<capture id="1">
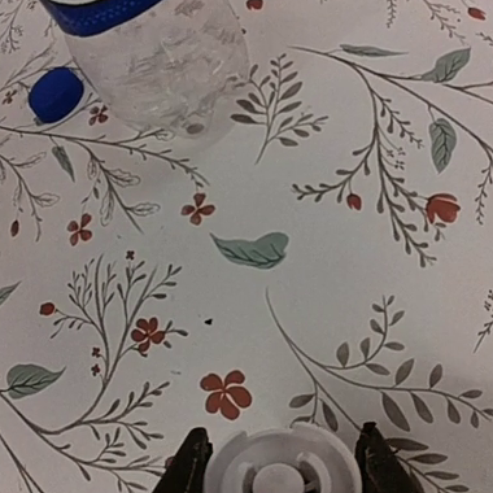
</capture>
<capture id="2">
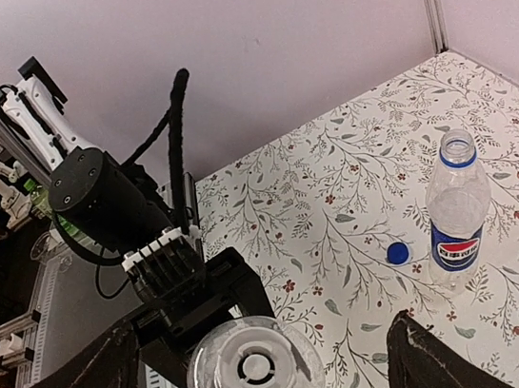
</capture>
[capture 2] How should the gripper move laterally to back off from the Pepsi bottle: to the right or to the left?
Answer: Left.
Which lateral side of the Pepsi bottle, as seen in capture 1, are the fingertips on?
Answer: Right.
